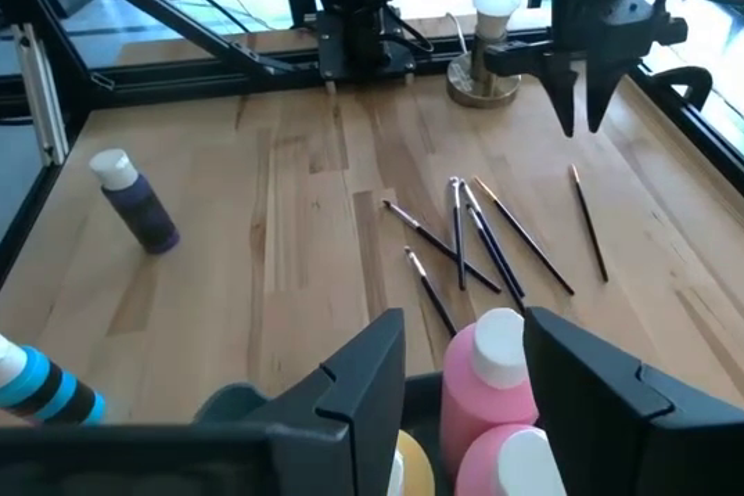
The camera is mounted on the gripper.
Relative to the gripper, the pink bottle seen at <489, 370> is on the right.
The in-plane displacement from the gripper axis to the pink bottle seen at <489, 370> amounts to 1.3 centimetres to the right and 5.2 centimetres down.
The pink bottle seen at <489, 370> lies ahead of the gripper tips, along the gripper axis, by 5.2 centimetres.
